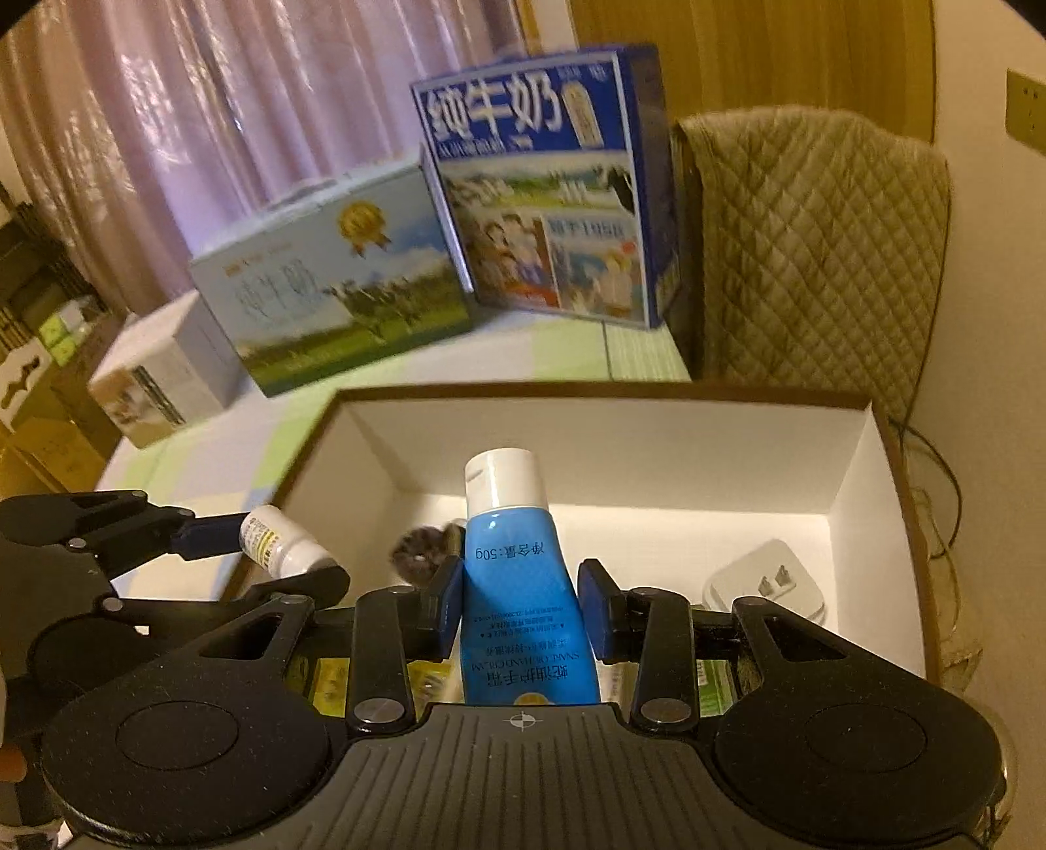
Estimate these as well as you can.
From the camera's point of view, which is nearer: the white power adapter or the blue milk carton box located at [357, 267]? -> the white power adapter
